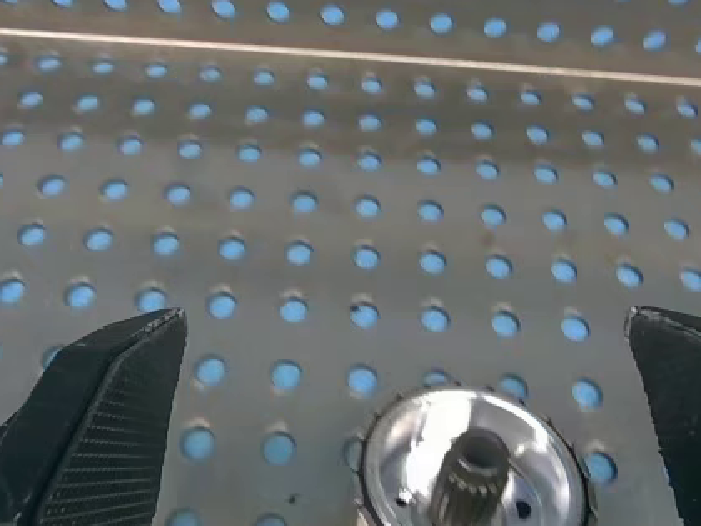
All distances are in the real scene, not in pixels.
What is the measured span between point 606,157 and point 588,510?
0.131 metres

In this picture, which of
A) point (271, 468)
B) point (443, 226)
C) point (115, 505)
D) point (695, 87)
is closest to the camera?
point (115, 505)

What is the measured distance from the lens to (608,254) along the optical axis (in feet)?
0.645

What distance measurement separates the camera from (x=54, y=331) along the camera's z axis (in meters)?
0.168

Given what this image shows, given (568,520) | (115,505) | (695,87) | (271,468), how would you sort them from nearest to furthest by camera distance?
(115,505) < (568,520) < (271,468) < (695,87)

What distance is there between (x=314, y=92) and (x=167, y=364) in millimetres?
151

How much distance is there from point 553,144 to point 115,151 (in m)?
0.141

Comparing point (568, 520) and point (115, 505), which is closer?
point (115, 505)

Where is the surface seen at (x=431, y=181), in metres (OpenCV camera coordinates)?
(0.025, -0.026, 0.207)

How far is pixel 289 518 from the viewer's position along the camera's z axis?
14.8cm

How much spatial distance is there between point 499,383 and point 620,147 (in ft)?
0.328

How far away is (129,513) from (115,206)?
0.430ft

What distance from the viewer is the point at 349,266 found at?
0.615 ft

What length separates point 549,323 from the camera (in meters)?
0.182

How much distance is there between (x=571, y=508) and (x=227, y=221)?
0.389 feet

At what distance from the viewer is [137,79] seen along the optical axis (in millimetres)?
222

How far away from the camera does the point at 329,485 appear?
0.153m

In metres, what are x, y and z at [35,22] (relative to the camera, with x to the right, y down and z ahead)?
(-0.112, -0.086, 0.228)

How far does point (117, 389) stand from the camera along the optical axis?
0.245ft

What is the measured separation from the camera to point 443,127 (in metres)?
0.220

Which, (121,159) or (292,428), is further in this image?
(121,159)

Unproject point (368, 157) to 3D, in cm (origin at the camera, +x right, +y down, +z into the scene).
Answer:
(0.5, -3.4, 21.0)

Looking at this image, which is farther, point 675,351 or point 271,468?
point 271,468
